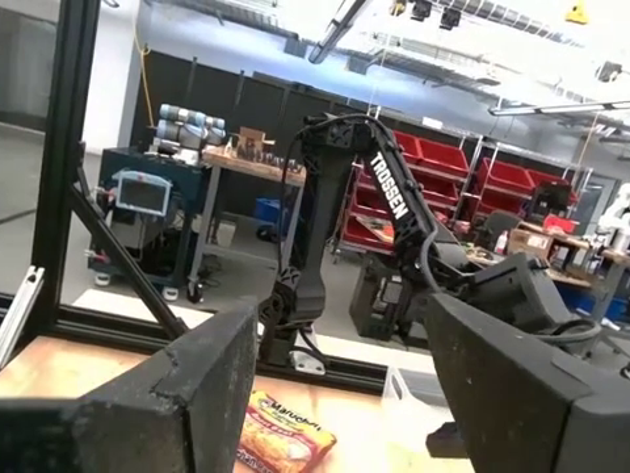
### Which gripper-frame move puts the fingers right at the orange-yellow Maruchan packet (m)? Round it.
left: 0.03 / down: 0.33 / forward: 0.28

